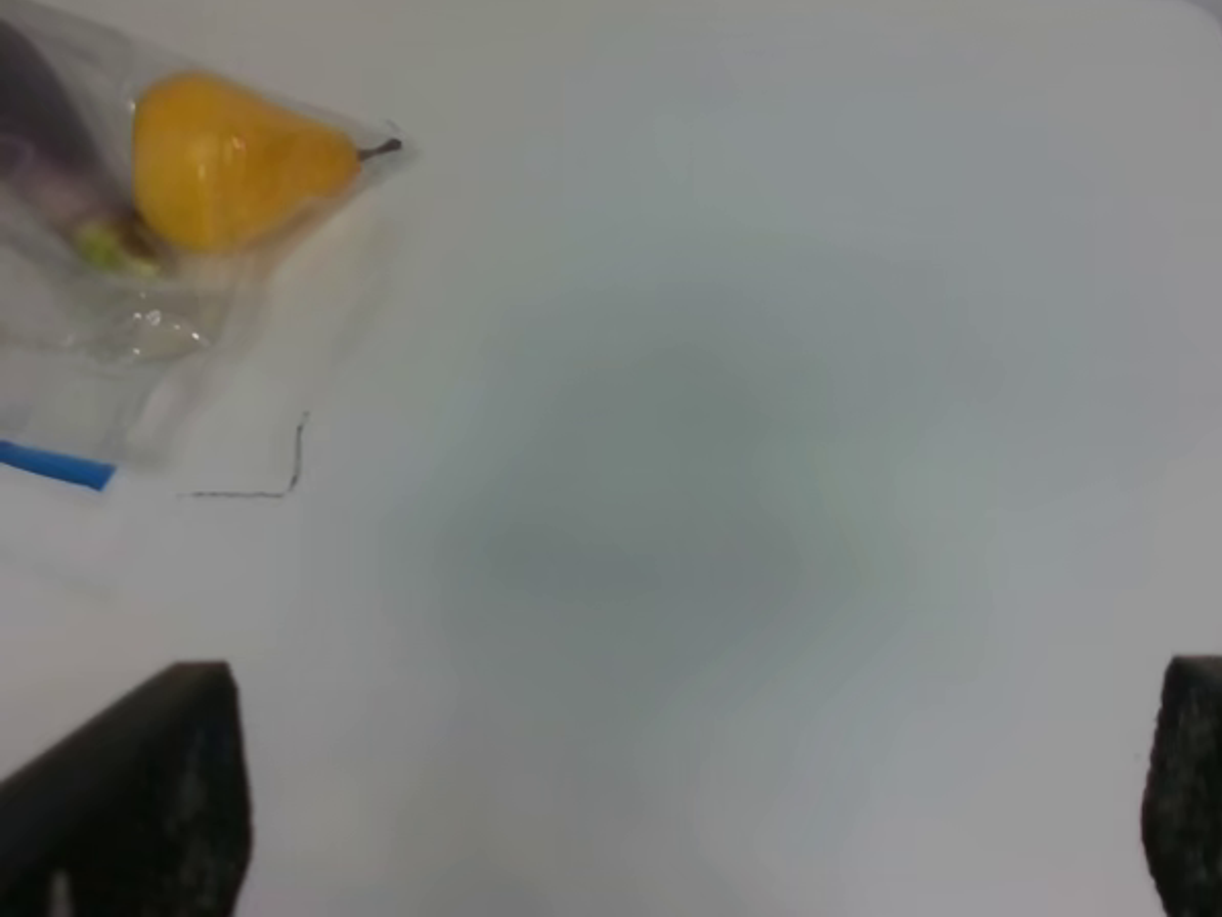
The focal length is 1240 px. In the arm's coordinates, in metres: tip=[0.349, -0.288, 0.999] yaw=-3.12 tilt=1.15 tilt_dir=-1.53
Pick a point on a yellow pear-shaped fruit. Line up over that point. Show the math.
Yellow pear-shaped fruit: at (226, 154)
Spot straight below the gripper: below the picture
Error right in the picture ≈ -0.171 m
Error up in the picture ≈ 0.369 m
Picture right, in the arm's axes = (cos(yaw), sin(yaw)) = (cos(-3.12), sin(-3.12)) = (-1.000, -0.022)
Picture up, in the arm's axes = (-sin(yaw), cos(yaw)) = (0.022, -1.000)
Move = error right · picture right + error up · picture up = -0.171 · (-1.000, -0.022) + 0.369 · (0.022, -1.000) = (0.179, -0.365) m
Target = tip + move = (0.349, -0.288) + (0.179, -0.365) = (0.528, -0.653) m
Length of the move = √(0.179² + (-0.365)²) = 0.407 m
Already lined up (within 0.02 m)? 0.407 ≥ 0.02, so no
